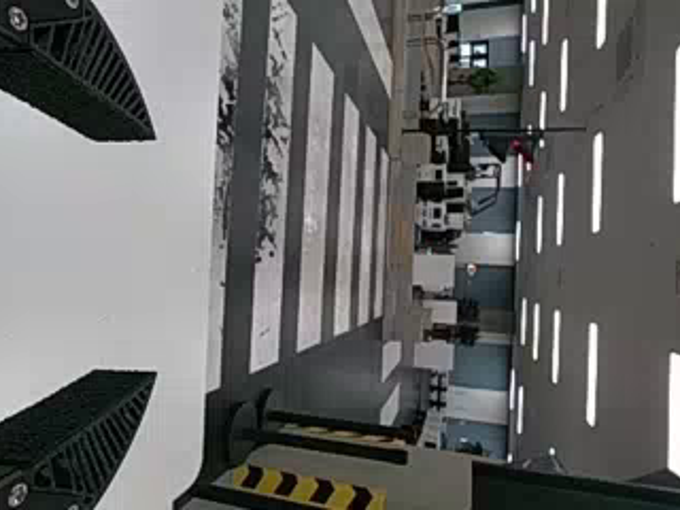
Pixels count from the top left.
Which one is closer up, the spot at [77, 177] or the spot at [341, 332]? Return JSON.
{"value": "spot at [77, 177]"}
Which one is closer up, the spot at [649, 39] or the spot at [270, 404]? Return JSON.
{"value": "spot at [270, 404]"}
Which one is closer up, the spot at [657, 330] or the spot at [30, 251]? Return JSON.
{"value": "spot at [30, 251]"}
What distance separates the spot at [353, 109] from the camera? Use metres. Return JSON.
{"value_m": 4.58}
